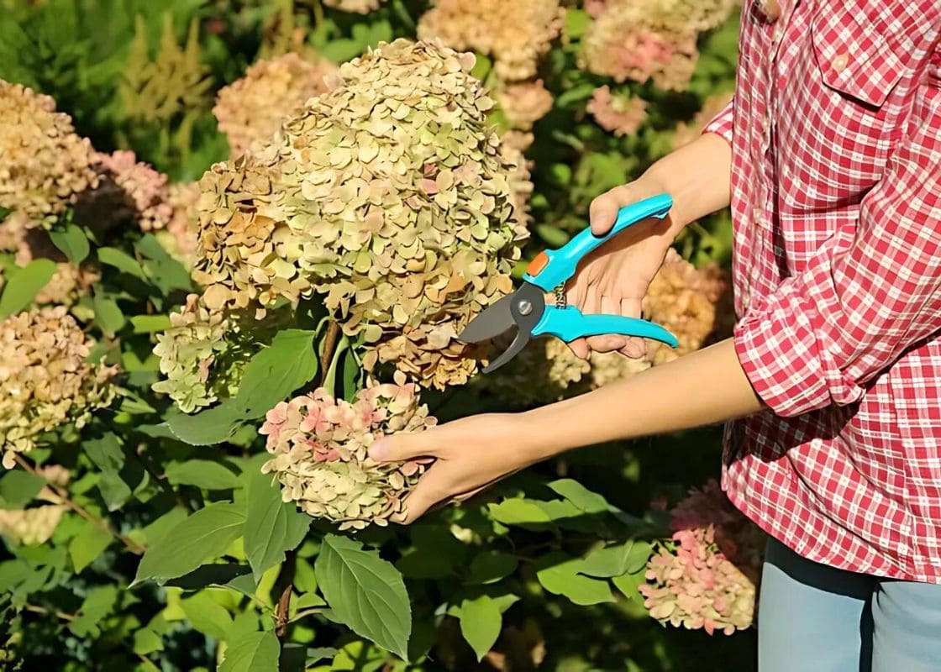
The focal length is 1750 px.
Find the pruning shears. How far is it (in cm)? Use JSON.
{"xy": [554, 280], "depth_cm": 149.3}
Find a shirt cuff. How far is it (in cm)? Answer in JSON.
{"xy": [791, 354], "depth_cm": 135.8}
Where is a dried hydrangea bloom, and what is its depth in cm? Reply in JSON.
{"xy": [374, 209], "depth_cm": 140.8}
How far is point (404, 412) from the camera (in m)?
1.48
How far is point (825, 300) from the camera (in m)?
1.35
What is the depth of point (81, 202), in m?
1.93
